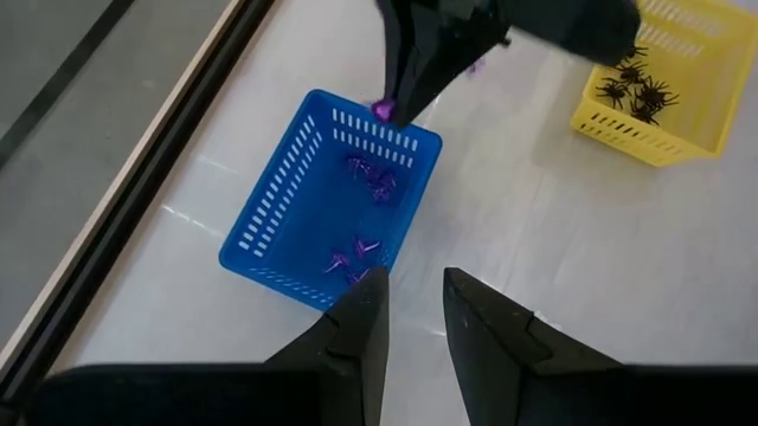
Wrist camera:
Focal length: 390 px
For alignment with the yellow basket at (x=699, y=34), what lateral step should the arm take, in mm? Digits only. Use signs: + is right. 284
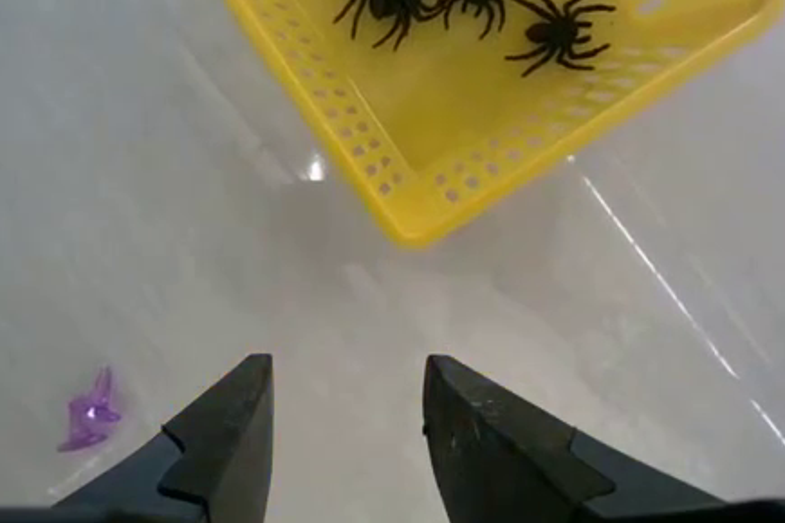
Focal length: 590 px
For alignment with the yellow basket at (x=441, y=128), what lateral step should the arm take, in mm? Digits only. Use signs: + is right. 36
